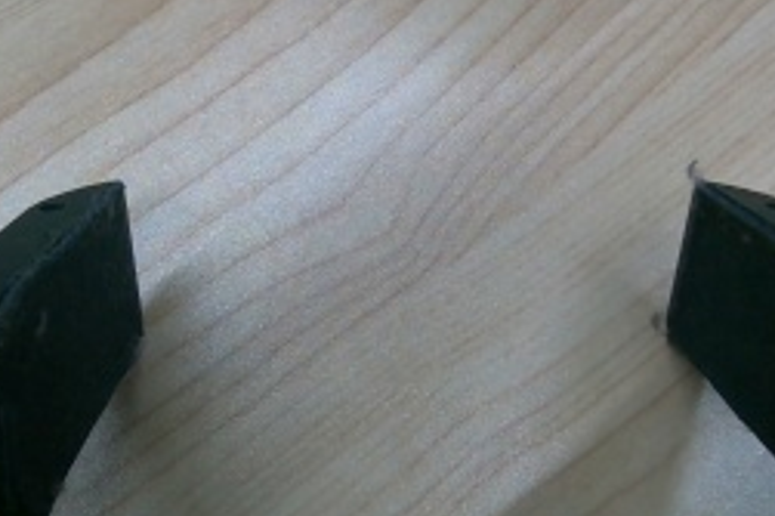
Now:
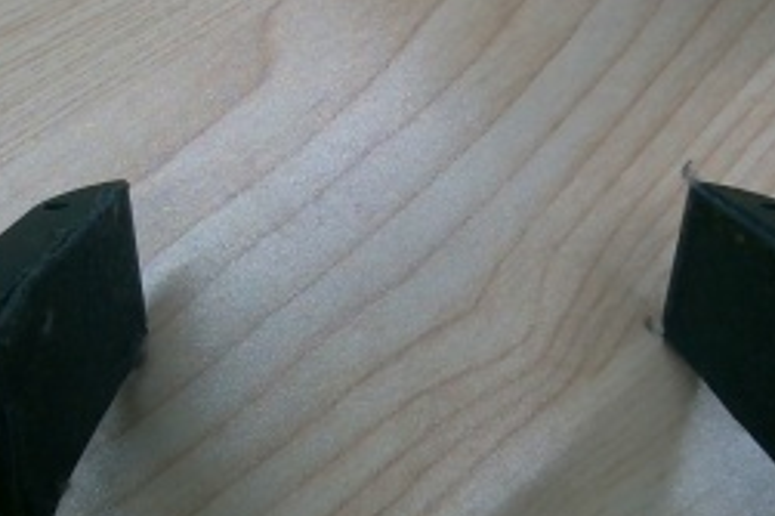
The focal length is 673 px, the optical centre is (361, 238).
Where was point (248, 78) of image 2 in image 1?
[151, 1]
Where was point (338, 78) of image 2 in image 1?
[235, 1]
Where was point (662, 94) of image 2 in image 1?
[542, 16]
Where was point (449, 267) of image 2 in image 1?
[324, 167]
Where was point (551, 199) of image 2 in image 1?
[426, 108]
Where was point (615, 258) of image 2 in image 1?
[483, 161]
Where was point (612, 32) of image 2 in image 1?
out of view
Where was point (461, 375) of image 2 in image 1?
[326, 262]
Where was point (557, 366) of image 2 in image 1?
[417, 255]
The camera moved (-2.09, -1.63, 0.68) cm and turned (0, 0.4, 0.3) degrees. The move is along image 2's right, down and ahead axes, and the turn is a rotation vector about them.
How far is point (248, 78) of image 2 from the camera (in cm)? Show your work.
Same point in image 1: (151, 1)
Lens distortion: small
Without the rotation = (151, 1) rotated by (0, -0.4, -0.3) degrees = (145, 2)
Shift in x = 145 - 248 = -103 px
Pixels from centre = 145 - 361 = -216 px
Depth = (focal length * move right - pixels from centre * move ahead) / shift = (673 * (-2.09) - (-216) * 0.68) / (-103) = (-1406.57 - (-146.88)) / (-103) = -1259.69 / (-103) = 12.2 cm
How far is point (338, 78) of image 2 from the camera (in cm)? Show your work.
Same point in image 1: (235, 1)
Lens distortion: small
Without the rotation = (235, 1) rotated by (0, -0.4, -0.3) degrees = (229, 1)
Shift in x = 229 - 338 = -109 px
Pixels from centre = 229 - 361 = -132 px
Depth = (focal length * move right - pixels from centre * move ahead) / shift = (673 * (-2.09) - (-132) * 0.68) / (-109) = (-1406.57 - (-89.76)) / (-109) = -1316.81 / (-109) = 12.1 cm
